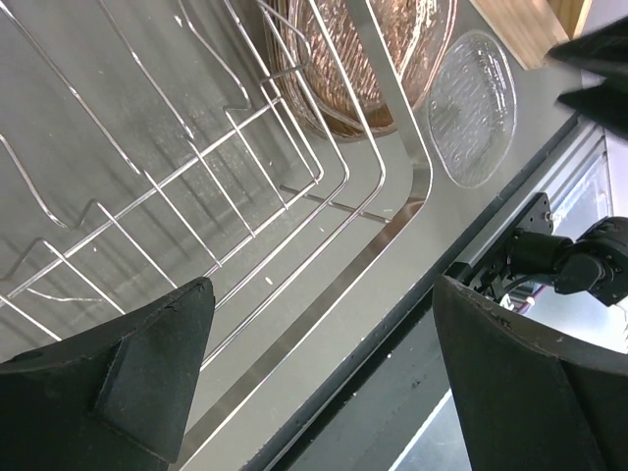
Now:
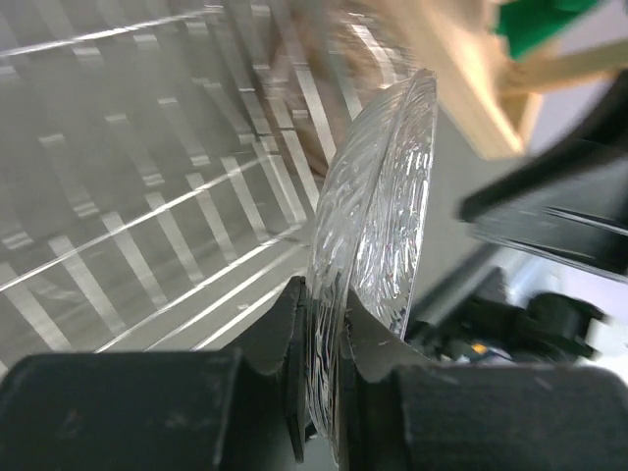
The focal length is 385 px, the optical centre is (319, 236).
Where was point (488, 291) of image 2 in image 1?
[531, 222]
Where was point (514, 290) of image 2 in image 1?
[560, 218]
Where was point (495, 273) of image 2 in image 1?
[539, 200]
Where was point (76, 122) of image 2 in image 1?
[39, 91]
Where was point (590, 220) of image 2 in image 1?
out of view
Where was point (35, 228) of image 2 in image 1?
[22, 227]
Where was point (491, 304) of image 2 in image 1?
[534, 236]
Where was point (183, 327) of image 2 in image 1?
hidden
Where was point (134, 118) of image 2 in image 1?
[111, 76]
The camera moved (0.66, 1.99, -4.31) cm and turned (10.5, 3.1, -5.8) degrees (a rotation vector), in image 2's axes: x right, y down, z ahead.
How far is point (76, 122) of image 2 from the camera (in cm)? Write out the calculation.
In image 1: (39, 91)
Lens distortion: small
Without the rotation = (39, 91) rotated by (-10.5, -3.1, 5.8) degrees = (36, 136)
Disparity in x = 36 − 76 = -40 px
Pixels from centre = 36 − 319 = -283 px
Depth = (focal length × move right − pixels from centre × move ahead) / disparity = (385 × 0.66 − (-283) × (-4.31)) / (-40) = (254.1 − 1219.73) / (-40) = -965.63 / (-40) = 24.1 cm
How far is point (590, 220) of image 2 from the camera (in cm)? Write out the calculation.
In image 1: out of view, so can't triangulate
Depth ≈ 19.3 cm
